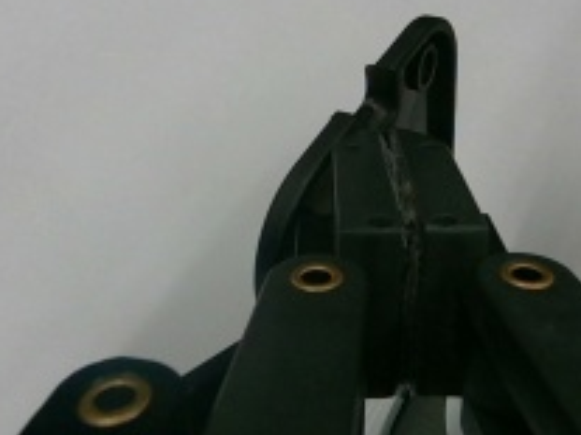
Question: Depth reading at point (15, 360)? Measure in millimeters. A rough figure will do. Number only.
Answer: 237

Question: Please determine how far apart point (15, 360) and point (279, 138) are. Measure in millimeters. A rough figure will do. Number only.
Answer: 149

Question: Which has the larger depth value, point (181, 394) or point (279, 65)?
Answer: point (279, 65)

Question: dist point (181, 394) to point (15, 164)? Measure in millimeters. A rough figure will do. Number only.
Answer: 252

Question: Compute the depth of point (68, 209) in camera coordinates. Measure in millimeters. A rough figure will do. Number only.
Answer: 273

